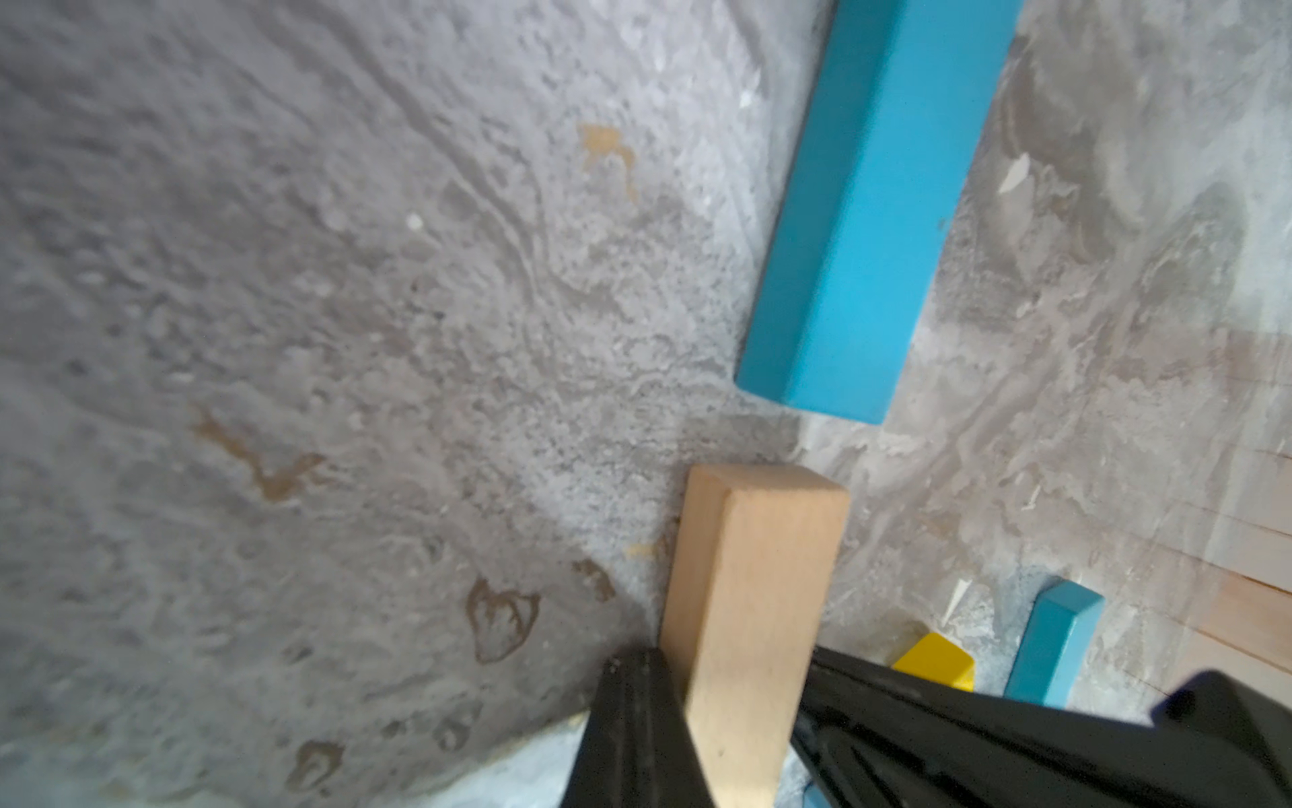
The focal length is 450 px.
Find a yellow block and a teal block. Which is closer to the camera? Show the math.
Yellow block: at (935, 660), depth: about 15.2 cm
Teal block: at (912, 60), depth: about 7.0 cm
Comparison: 7.0 < 15.2
Closer to the camera: teal block
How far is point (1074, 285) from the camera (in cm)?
14.3
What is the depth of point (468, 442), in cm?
6.9
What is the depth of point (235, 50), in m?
0.047
